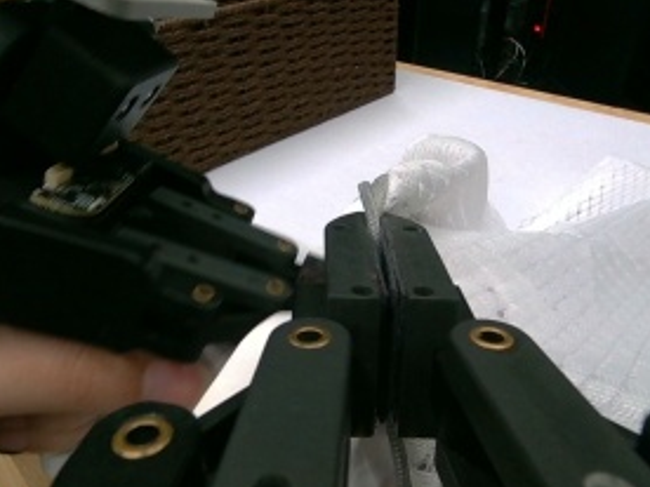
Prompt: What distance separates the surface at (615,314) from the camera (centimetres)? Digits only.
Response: 23.9

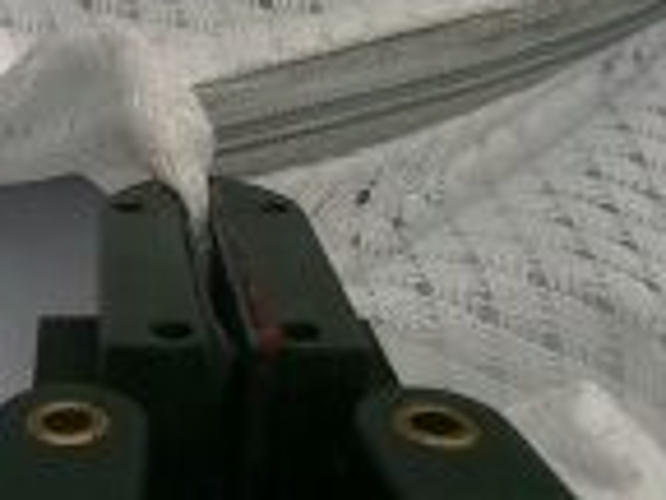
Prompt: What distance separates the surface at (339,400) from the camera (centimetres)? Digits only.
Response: 8.0

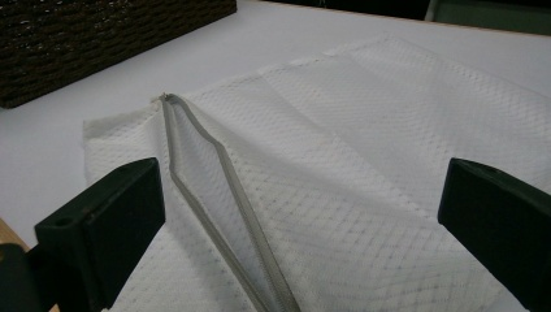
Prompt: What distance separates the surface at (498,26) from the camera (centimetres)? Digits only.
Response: 127.6

